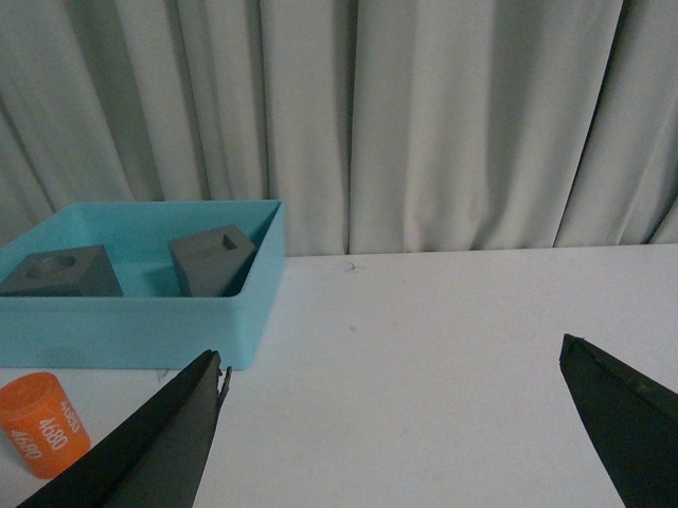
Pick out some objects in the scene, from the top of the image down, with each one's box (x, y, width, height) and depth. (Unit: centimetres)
gray curtain: [0, 0, 678, 255], 53.6 cm
dark gray block: [168, 224, 88, 73], 49.1 cm
dark gray block: [0, 246, 123, 50], 48.2 cm
orange cylinder: [0, 373, 91, 105], 32.4 cm

